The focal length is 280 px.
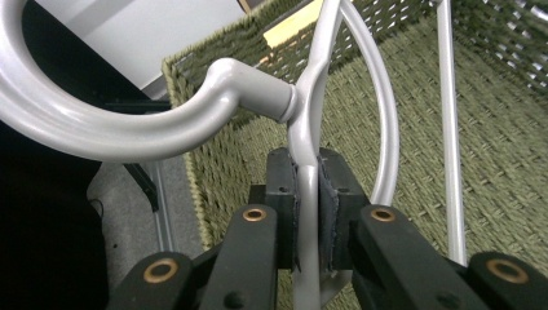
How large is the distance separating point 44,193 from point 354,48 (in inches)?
48.55

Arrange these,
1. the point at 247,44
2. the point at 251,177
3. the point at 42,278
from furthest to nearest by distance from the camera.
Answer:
the point at 42,278 → the point at 251,177 → the point at 247,44

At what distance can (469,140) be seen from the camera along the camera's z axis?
230mm

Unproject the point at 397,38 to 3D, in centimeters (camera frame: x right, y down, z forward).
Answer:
(13.0, -12.4, 29.5)

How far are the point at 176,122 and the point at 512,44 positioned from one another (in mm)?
271

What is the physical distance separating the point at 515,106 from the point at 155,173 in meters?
1.25

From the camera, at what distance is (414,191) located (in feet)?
0.76

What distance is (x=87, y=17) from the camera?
1.06m

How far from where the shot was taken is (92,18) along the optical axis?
1.07 meters

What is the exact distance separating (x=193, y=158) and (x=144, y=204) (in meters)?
1.13

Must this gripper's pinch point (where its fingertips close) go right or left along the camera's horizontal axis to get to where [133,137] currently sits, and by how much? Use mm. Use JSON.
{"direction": "left", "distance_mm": 42}

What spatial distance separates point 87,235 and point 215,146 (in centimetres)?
117.1

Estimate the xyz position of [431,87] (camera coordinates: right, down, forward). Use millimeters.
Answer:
(145, -63, 259)

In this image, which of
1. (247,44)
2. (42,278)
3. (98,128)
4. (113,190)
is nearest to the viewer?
(98,128)

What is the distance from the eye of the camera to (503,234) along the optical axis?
0.644 ft

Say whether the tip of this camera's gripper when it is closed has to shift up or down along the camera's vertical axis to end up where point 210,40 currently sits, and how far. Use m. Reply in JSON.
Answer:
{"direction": "up", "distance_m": 0.110}

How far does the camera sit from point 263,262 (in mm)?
56

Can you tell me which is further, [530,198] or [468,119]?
[468,119]

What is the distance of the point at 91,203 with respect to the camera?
4.329 feet

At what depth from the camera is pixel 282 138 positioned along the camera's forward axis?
0.990ft

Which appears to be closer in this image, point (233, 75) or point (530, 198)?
point (233, 75)

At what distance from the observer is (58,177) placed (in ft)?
3.70

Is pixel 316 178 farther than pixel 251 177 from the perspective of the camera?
No

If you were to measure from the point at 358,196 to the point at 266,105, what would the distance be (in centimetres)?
3.6

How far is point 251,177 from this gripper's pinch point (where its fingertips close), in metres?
0.19

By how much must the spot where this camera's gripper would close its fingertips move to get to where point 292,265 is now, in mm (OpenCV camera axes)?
(-4, 24, -34)

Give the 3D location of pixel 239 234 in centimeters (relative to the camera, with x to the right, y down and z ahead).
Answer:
(-0.8, 1.8, 6.4)
